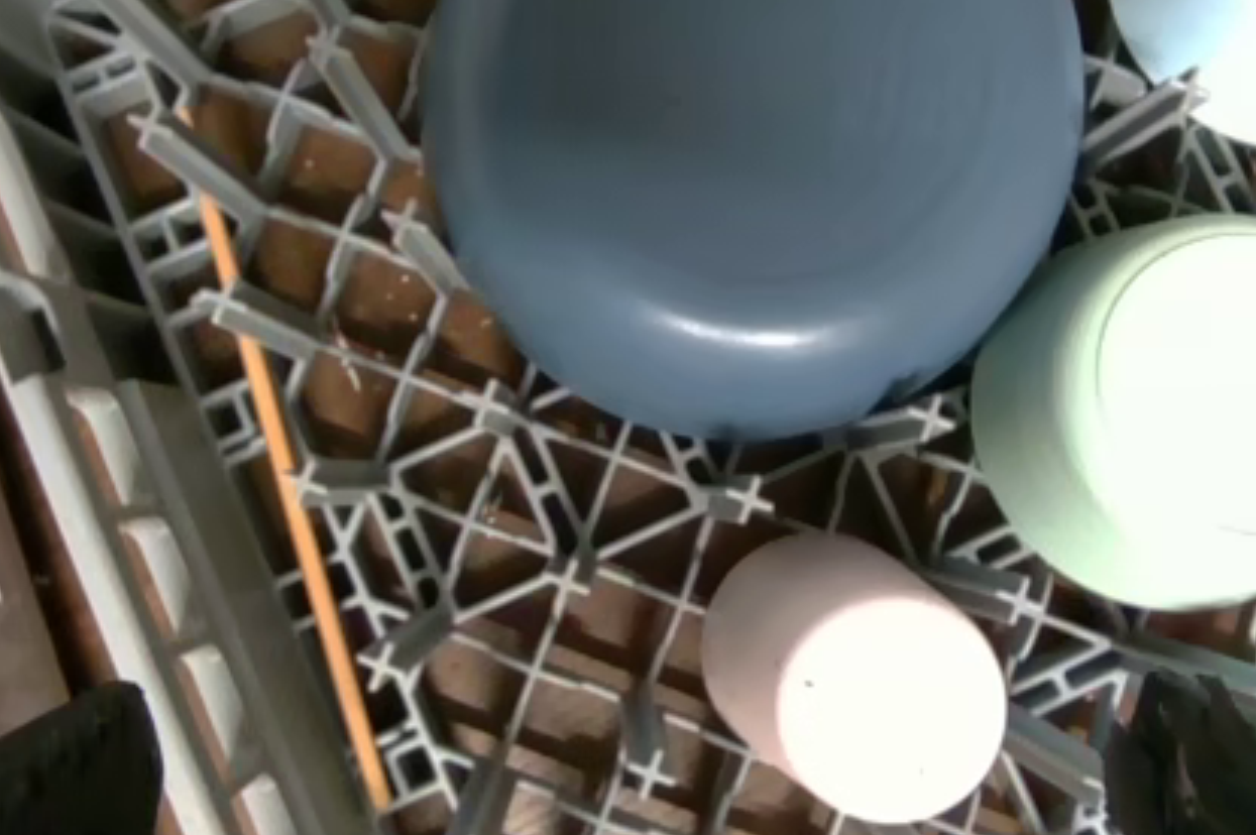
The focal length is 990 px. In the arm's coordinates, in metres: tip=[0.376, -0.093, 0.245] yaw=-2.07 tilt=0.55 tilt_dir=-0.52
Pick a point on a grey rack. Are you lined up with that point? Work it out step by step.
Grey rack: pixel (606, 515)
Spot straight below the gripper: (616, 591)
Gap right in the picture ≈ -0.004 m
Gap up in the picture ≈ 0.025 m
Picture right, in the arm's axes = (cos(yaw), sin(yaw)) = (cos(-2.07), sin(-2.07)) = (-0.479, -0.878)
Picture up, in the arm's axes = (-sin(yaw), cos(yaw)) = (0.878, -0.479)
Move = gap right · picture right + gap up · picture up = -0.004 · (-0.479, -0.878) + 0.025 · (0.878, -0.479) = (0.024, -0.008) m
Target = tip + move = (0.376, -0.093) + (0.024, -0.008) = (0.400, -0.101) m
Distance to move = √(0.024² + (-0.008)²) = 0.025 m
Lined up (within 0.02 m)? 0.025 ≥ 0.02, so no
